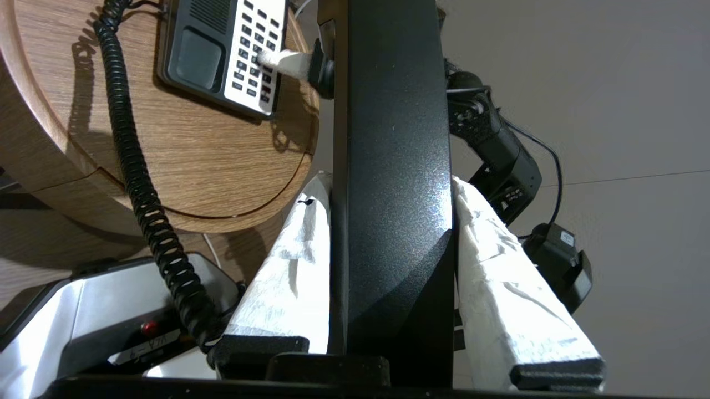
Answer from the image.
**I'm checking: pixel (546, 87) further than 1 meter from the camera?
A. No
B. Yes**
A

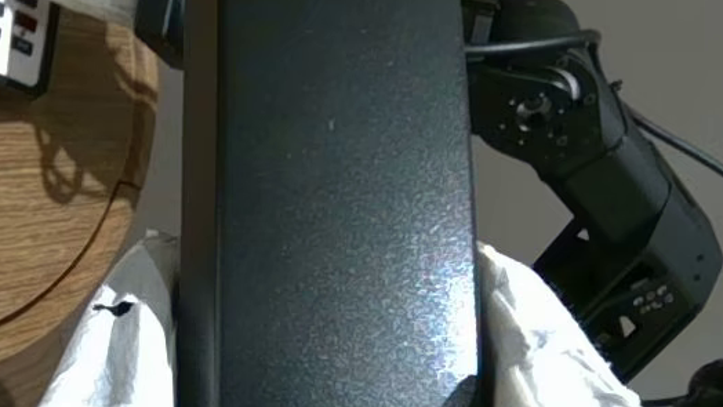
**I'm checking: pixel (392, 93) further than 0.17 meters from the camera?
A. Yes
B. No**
B

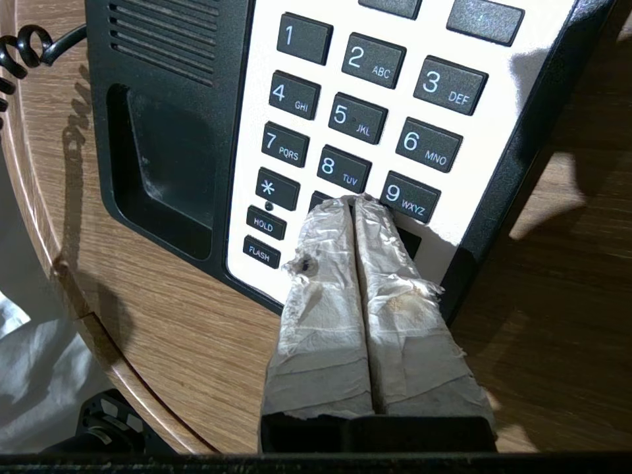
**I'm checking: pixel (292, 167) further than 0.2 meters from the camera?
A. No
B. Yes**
A

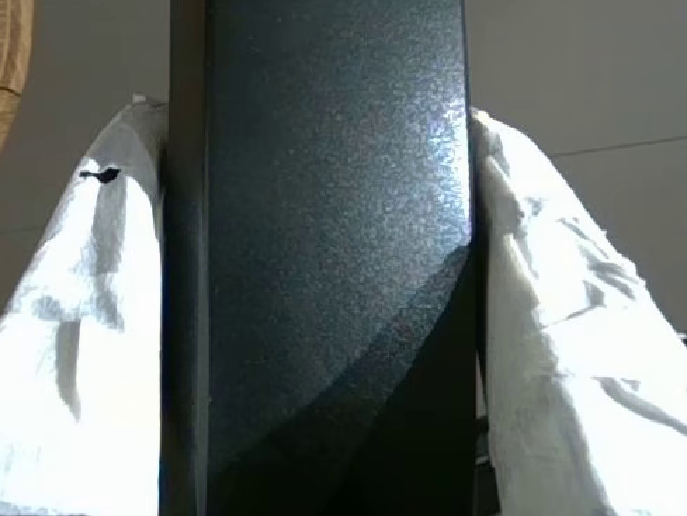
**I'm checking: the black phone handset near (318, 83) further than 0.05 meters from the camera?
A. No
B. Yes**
B

